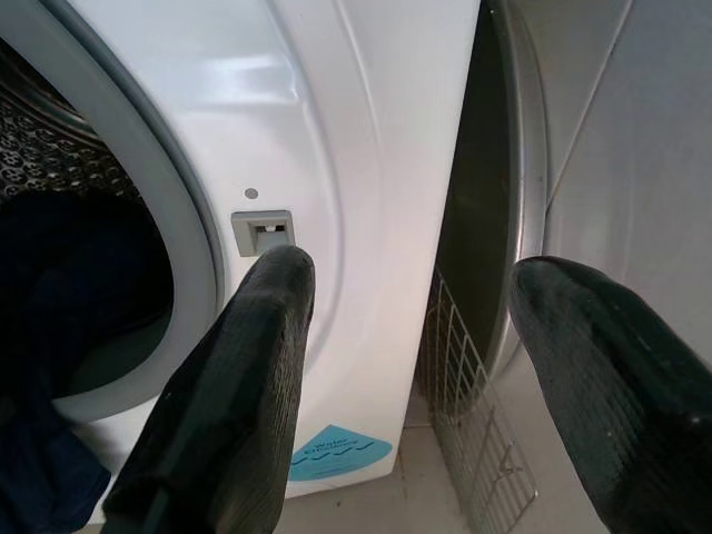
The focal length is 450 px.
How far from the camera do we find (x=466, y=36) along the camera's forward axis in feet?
0.52

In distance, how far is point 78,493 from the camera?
0.31 metres

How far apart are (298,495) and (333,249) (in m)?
0.44

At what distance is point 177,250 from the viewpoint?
0.735 ft

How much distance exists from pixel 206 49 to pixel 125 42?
1.10 inches

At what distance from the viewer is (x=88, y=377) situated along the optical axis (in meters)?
0.30

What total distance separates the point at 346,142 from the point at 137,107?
8.2 cm

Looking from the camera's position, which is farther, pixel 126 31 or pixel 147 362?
pixel 147 362

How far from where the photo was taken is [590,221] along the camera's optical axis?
0.923 ft

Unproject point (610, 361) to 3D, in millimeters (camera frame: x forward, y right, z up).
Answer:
(63, 37, -14)

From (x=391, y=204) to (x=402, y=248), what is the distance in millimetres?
30

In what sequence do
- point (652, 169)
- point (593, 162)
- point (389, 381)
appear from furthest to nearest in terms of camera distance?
1. point (389, 381)
2. point (593, 162)
3. point (652, 169)

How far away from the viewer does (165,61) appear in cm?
16.1

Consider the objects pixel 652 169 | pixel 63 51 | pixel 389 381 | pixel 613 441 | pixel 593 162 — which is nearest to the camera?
pixel 613 441

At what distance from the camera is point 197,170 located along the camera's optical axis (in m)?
0.19

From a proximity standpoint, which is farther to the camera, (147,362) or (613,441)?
(147,362)

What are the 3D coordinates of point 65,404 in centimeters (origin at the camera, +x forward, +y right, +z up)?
(30.0, -19.2, -9.6)

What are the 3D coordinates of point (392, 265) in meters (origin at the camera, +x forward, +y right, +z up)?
(0.236, 0.021, -0.002)

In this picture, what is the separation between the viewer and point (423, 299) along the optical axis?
0.859 ft

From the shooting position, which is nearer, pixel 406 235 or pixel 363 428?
pixel 406 235

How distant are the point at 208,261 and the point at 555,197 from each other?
0.758ft

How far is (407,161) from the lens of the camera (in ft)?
0.63

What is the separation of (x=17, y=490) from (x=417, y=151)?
0.32 m
